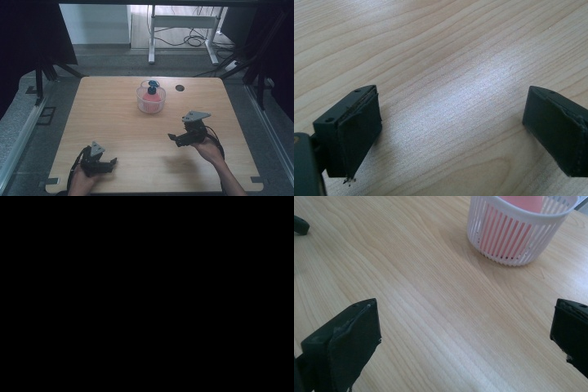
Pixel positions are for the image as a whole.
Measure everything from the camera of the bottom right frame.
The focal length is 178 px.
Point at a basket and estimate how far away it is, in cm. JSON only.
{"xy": [517, 230], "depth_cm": 20.6}
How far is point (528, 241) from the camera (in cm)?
21.8
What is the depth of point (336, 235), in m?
0.292
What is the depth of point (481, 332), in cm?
20.7
